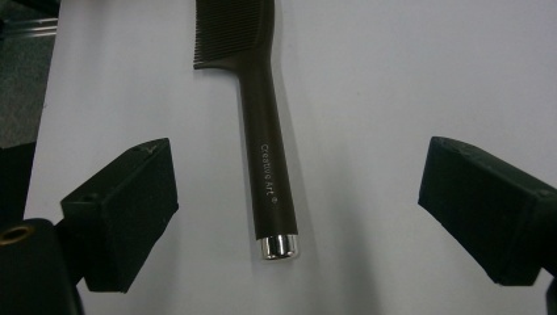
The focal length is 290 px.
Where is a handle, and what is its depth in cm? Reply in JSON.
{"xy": [271, 196], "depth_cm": 12.9}
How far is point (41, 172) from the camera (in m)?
0.150
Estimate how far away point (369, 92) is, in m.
0.164
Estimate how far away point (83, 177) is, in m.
0.149
